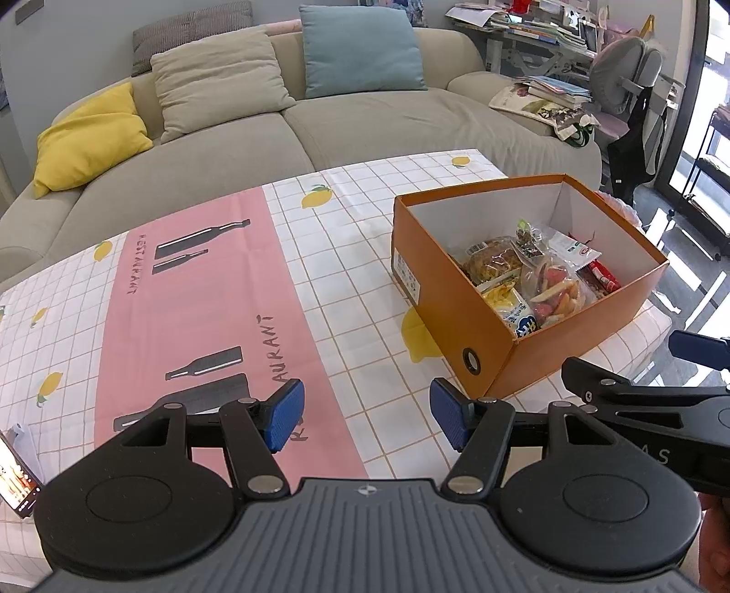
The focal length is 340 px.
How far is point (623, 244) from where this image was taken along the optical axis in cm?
36.7

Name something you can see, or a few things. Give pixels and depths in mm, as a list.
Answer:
- checked tablecloth (346, 255): 473 mm

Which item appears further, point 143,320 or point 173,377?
point 143,320

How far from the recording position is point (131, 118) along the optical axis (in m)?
0.81

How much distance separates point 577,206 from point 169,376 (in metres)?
0.60

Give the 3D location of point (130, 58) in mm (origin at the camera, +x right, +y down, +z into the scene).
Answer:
(-941, -980, 827)

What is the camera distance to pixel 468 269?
1.424ft

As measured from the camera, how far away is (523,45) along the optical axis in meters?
1.20

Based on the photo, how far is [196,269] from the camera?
18.19 inches

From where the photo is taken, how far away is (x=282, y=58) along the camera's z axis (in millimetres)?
985

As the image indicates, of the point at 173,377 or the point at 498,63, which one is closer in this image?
the point at 173,377

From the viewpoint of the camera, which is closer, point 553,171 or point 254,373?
point 254,373

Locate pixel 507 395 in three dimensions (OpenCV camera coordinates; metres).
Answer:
(0.145, 0.094, 0.322)

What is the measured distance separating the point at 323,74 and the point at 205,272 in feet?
3.09

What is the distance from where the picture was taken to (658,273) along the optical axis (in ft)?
0.97

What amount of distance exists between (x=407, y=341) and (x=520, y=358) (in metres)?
0.14

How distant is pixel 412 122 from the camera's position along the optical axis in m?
0.82

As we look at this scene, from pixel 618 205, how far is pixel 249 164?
1176 millimetres
